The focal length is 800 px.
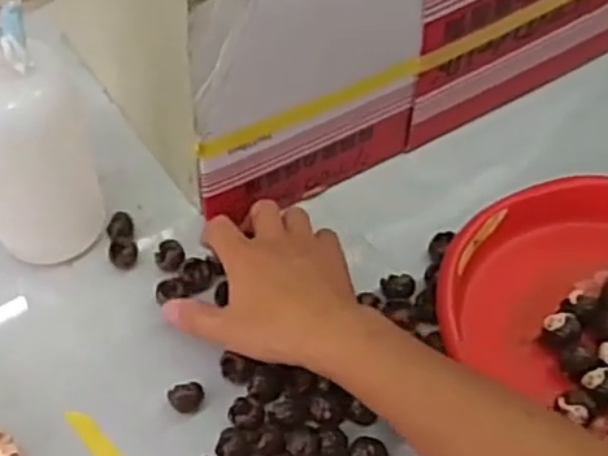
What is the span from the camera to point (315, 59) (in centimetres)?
74.5

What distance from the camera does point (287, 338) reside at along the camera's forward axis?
0.524m

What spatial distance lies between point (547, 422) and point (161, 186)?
0.388 meters

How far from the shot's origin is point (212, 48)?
1.791 ft

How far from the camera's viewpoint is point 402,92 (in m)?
0.671

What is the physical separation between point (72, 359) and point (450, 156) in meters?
0.365

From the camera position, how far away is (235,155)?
61.2cm

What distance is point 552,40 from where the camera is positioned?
28.88 inches

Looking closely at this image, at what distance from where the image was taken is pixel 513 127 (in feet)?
2.529

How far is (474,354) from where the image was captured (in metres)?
0.614

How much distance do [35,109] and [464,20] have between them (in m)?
0.330

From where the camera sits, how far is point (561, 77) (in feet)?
2.546

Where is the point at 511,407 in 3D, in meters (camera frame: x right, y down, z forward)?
(0.111, 0.099, 0.460)

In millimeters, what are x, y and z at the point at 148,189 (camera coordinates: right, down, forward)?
(-138, -34, 701)

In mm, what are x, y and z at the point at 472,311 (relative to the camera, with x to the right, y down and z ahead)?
(121, 63, 623)

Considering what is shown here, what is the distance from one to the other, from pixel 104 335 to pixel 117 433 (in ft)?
0.269

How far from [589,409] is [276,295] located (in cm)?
21.9
